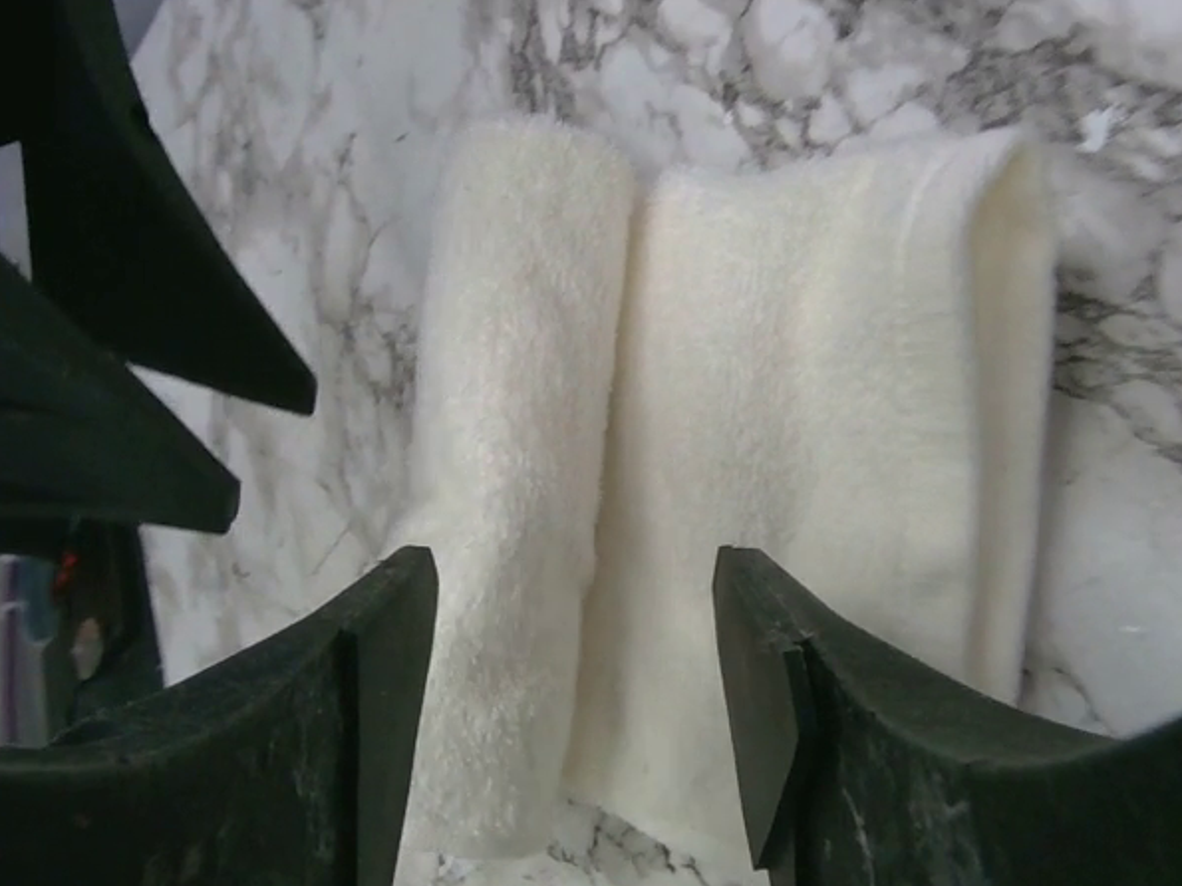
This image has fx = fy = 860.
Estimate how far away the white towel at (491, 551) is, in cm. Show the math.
Real size ≈ 16.0 cm
Endpoints: (457, 852), (540, 122)
Size in the image = √((540 - 457)² + (852 - 122)²) = 735 px
Depth = focal length · real size / size in the image = 860 · 16.0 / 735 = 18.7 cm
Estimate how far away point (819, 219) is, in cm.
17.6
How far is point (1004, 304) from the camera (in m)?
0.157
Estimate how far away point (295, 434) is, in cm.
34.6
